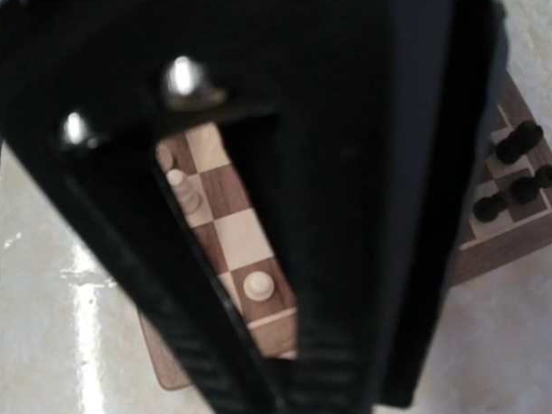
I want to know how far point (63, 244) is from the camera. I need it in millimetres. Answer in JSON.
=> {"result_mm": 276}
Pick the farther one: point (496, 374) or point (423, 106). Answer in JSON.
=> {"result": "point (496, 374)"}
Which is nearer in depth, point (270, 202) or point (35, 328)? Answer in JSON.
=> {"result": "point (270, 202)"}
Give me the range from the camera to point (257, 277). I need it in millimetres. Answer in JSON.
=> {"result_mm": 248}
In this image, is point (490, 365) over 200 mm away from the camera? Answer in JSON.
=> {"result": true}
